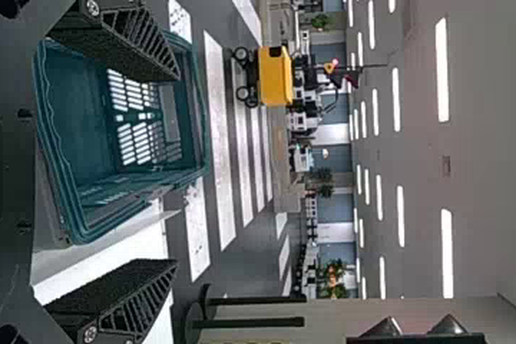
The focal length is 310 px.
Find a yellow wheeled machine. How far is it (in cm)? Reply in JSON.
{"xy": [275, 76], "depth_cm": 408.9}
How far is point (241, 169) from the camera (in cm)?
415.3
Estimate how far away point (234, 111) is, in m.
4.009
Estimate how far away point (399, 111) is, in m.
6.128
